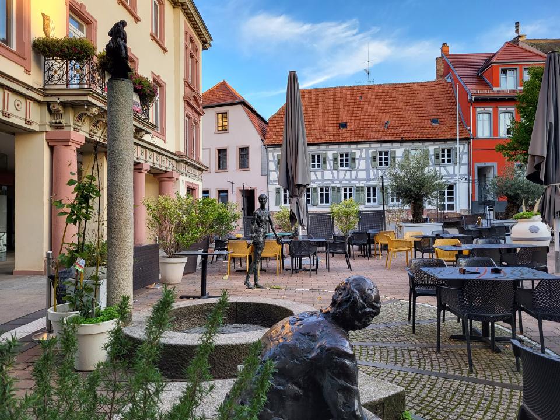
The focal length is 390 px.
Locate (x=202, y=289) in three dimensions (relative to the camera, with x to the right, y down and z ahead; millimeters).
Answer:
(-1328, 1347, 6730)

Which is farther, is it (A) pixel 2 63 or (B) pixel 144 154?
(B) pixel 144 154

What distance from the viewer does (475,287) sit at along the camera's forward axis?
12.9ft

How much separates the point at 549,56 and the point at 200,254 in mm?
7962

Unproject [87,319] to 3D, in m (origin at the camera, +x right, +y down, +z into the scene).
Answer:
(-1.76, 1.01, 3.61)

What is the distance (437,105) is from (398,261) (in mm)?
23045

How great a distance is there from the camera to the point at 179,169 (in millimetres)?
18188

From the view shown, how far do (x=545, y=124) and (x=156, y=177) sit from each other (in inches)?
560

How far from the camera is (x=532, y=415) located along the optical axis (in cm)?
170

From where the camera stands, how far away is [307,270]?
10.6 metres

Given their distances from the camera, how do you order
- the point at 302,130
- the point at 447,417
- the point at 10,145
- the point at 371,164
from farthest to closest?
the point at 371,164, the point at 10,145, the point at 302,130, the point at 447,417

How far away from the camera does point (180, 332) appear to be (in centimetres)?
356

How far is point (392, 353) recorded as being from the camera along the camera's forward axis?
13.6 feet

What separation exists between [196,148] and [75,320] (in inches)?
830

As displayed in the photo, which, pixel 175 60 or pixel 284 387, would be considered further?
pixel 175 60

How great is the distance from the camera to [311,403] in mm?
1295

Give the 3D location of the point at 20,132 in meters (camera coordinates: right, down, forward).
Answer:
(-6.20, -1.86, 9.41)

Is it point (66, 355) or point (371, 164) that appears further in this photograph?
point (371, 164)

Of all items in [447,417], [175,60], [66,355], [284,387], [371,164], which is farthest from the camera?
[371,164]

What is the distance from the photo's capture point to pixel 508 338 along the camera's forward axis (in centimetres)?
452

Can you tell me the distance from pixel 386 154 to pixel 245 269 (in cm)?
2228

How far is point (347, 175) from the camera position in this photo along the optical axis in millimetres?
30547

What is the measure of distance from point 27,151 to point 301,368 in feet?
33.9
